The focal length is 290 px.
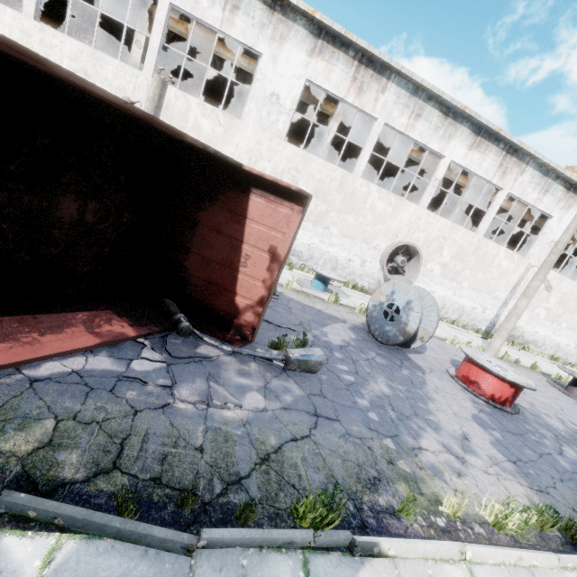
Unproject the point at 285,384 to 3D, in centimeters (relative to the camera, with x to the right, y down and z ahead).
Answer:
(-6, 169, 507)

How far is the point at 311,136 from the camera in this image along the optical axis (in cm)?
2889

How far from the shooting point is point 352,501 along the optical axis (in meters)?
3.39

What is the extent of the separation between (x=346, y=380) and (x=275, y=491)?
3284mm

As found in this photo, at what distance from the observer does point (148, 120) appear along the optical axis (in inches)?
127

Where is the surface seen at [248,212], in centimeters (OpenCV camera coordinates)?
(-72, -136, 517)

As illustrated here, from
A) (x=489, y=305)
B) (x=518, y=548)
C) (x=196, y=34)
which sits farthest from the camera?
(x=489, y=305)

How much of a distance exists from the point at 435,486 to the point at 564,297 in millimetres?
21812

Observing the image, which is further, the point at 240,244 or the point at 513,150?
the point at 513,150

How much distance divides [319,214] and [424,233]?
603cm

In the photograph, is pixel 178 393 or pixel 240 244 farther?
pixel 240 244

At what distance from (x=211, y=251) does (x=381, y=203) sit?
11.8 m

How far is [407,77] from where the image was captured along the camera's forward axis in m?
12.8

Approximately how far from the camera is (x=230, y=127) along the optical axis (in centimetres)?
1253

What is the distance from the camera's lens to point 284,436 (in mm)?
3918

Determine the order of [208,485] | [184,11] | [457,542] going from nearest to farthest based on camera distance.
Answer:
[208,485] < [457,542] < [184,11]

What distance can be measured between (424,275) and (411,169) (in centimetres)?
1444

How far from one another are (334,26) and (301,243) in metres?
8.91

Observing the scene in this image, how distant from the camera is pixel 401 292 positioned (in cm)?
894

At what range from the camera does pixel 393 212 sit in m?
15.0

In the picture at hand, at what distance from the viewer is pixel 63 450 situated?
8.82 ft

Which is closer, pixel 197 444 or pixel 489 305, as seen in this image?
pixel 197 444

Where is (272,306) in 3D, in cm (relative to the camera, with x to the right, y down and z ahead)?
(-46, 54, 850)
